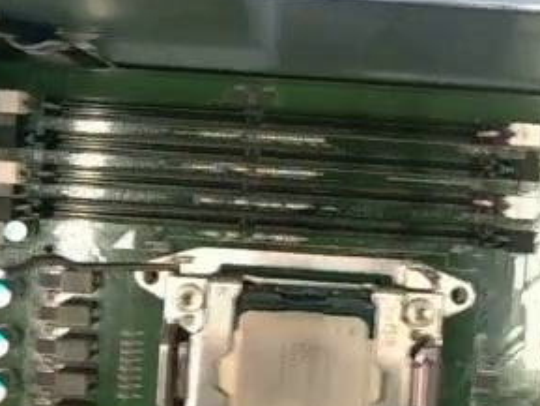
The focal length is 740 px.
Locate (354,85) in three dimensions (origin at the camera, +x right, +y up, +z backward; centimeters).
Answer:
(2.5, 3.5, -21.6)

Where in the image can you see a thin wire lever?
(120, 264)

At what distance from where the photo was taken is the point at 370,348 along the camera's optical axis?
222mm

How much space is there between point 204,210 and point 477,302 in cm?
8.8

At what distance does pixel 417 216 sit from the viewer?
22.5 cm

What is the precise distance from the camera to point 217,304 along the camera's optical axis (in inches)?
8.73

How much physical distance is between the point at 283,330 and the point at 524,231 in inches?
2.95

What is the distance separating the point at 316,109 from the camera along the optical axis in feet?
0.735

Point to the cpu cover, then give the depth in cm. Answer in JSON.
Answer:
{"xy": [182, 356], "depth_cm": 22.5}

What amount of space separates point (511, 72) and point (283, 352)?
0.336 ft

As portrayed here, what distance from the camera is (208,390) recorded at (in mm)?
224

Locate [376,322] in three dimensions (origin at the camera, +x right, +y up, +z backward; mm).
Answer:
(32, -35, -223)

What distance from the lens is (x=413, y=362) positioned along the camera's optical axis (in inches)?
8.80

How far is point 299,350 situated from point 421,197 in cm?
5.9

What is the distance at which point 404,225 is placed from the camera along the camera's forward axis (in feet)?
0.741

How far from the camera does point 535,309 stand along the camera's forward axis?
0.229 meters
